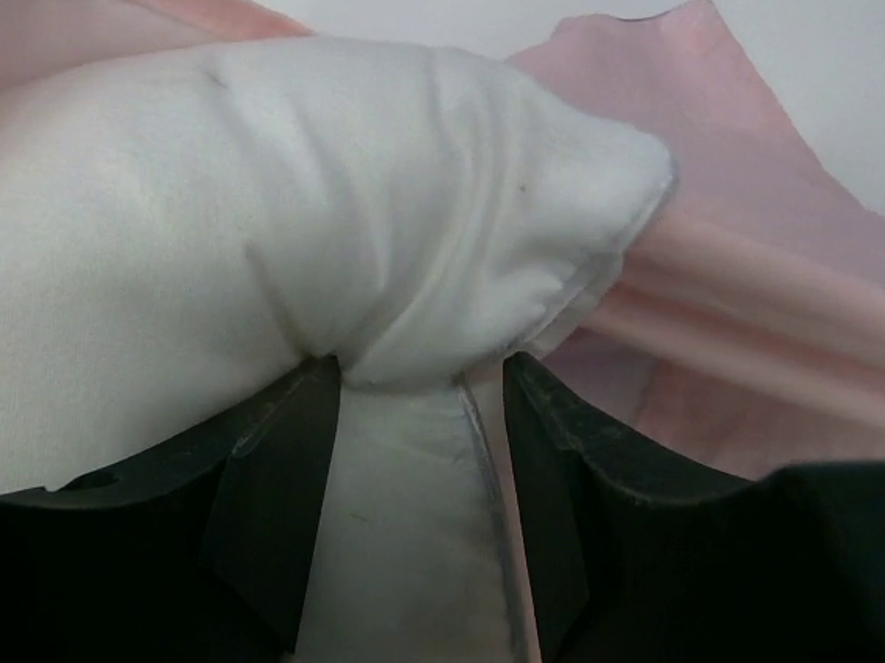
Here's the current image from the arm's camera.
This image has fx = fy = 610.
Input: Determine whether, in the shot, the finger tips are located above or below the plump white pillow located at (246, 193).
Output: The finger tips appear below the plump white pillow located at (246, 193) in the shot.
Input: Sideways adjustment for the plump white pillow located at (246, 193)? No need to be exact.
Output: It's 1 inch left.
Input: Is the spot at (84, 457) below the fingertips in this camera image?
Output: Yes.
